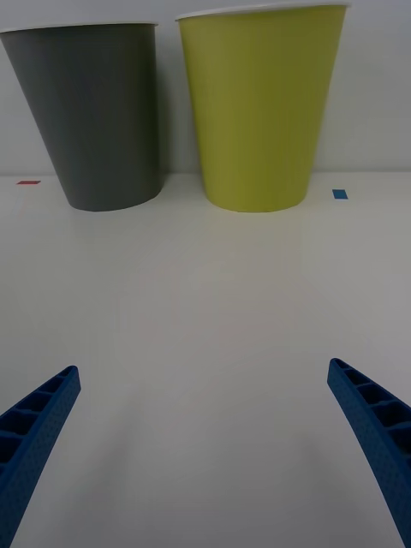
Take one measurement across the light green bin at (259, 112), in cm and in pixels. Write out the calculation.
Real size ≈ 22.9 cm
Edge pixels: (262, 7), (270, 211)
Size in the image = √((270 − 262)² + (211 − 7)²) = 204 px
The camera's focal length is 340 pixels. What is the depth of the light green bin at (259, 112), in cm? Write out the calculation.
Distance from the camera = focal length × real size ÷ size in the image = 340 × 22.9 ÷ 204 = 38.2 cm
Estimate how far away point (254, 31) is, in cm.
33.9
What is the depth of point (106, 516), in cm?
17.6
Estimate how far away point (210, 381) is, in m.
0.244
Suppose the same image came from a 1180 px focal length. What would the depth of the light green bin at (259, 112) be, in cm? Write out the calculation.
Distance from the camera = focal length × real size ÷ size in the image = 1180 × 22.9 ÷ 204 = 132.5 cm
